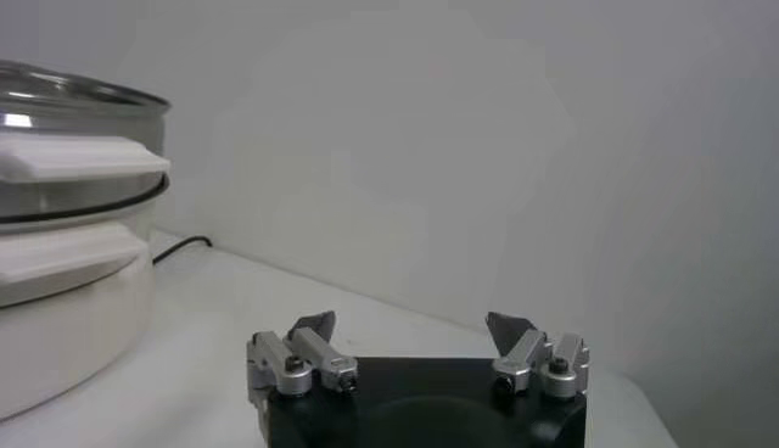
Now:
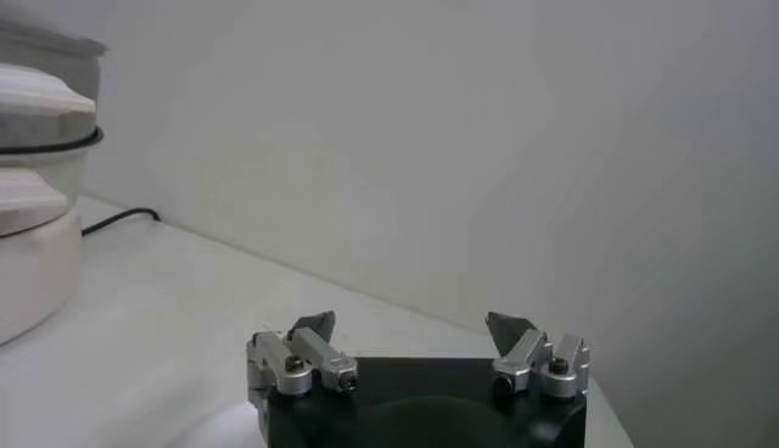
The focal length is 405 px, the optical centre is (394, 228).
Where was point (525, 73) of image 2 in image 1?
[551, 90]
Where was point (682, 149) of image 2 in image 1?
[717, 154]
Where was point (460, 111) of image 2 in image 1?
[489, 130]
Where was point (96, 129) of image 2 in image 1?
[163, 176]
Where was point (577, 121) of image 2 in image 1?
[606, 132]
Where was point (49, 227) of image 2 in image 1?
[129, 267]
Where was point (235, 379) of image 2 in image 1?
hidden
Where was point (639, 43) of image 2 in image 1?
[666, 52]
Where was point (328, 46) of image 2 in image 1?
[359, 77]
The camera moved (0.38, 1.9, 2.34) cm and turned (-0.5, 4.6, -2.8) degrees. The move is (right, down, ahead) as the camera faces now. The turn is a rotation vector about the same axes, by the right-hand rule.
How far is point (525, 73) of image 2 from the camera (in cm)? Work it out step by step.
In image 1: (551, 90)
Lens distortion: small
Corrected for the turn = (551, 90) rotated by (0.5, -4.6, 2.8) degrees = (521, 97)
Shift in y = 97 - 73 = 24 px
Pixels from centre = 97 - 228 = -131 px
Depth = (focal length * move down - pixels from centre * move ahead) / shift = (405 * 1.9 - (-131) * 2.34) / 24 = (769.5 - (-306.54)) / 24 = 1076.04 / 24 = 44.8 cm
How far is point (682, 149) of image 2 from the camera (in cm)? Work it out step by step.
In image 1: (717, 154)
Lens distortion: small
Corrected for the turn = (717, 154) rotated by (0.5, -4.6, 2.8) degrees = (670, 169)
Shift in y = 169 - 149 = 20 px
Pixels from centre = 169 - 228 = -59 px
Depth = (focal length * move down - pixels from centre * move ahead) / shift = (405 * 1.9 - (-59) * 2.34) / 20 = (769.5 - (-138.06)) / 20 = 907.56 / 20 = 45.4 cm
